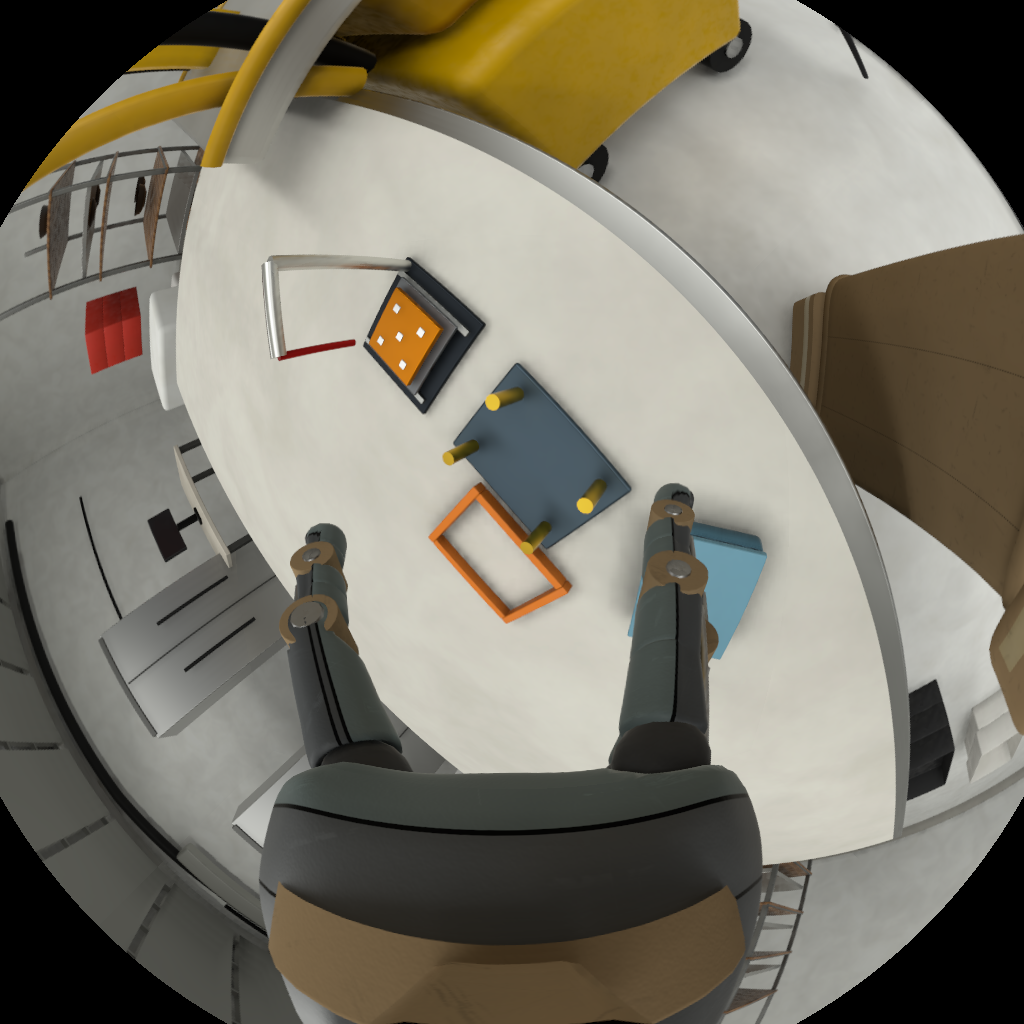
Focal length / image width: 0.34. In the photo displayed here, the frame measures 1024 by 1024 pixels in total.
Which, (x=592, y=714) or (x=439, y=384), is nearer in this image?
(x=439, y=384)

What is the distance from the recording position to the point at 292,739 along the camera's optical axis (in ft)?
10.16

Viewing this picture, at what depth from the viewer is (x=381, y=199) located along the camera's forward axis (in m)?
0.32

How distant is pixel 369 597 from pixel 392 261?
69.7 centimetres

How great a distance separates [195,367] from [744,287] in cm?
195.7

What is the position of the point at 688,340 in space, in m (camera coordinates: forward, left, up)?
(0.260, -0.156, 0.152)

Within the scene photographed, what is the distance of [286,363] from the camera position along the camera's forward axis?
56.1 cm

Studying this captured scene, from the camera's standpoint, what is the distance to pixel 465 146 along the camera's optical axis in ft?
0.80

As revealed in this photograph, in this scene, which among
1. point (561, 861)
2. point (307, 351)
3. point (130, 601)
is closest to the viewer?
point (561, 861)

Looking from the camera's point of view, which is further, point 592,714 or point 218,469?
point 218,469

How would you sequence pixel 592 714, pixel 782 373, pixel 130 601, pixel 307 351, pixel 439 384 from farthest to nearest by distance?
pixel 130 601 → pixel 592 714 → pixel 439 384 → pixel 307 351 → pixel 782 373

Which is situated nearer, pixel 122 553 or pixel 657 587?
pixel 657 587

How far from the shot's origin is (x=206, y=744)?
235.8cm

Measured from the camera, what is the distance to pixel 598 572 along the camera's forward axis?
41.9 centimetres

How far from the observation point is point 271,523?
95.6 centimetres

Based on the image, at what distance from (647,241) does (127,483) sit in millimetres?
6376

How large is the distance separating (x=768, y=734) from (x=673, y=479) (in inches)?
18.70

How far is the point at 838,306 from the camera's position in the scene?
0.44 metres

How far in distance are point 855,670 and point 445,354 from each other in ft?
2.21

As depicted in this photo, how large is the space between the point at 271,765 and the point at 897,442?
5270 millimetres

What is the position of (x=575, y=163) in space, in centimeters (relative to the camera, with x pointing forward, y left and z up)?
(60.3, -17.0, 93.1)

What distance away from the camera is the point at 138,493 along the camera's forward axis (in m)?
3.04

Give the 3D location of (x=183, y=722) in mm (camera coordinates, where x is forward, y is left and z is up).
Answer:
(1602, 2684, -1720)
